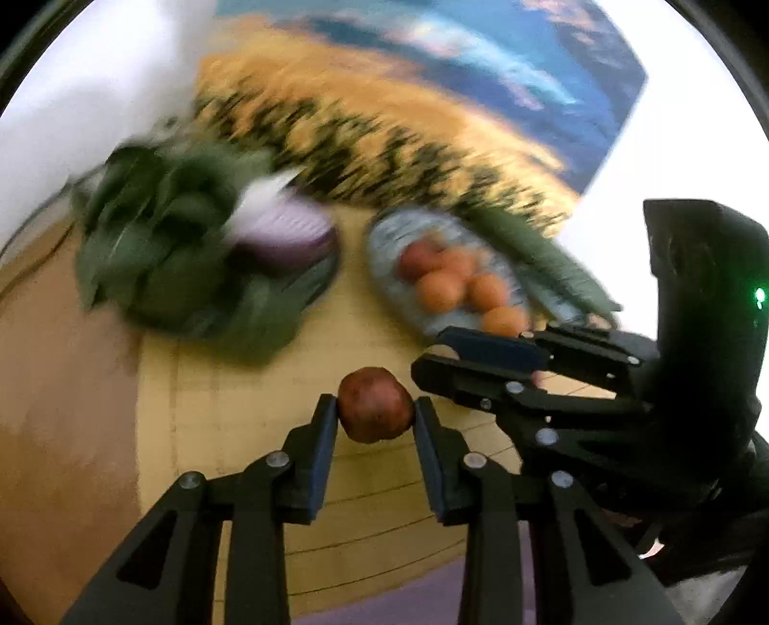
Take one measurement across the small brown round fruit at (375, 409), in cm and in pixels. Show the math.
Actual size ≈ 3.0 cm
Edges: (366, 367), (382, 439)
Size in pixels = √((382 - 366)² + (439 - 367)²) = 74 px
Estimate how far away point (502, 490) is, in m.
0.063
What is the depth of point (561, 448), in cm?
7.2
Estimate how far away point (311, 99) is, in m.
0.187
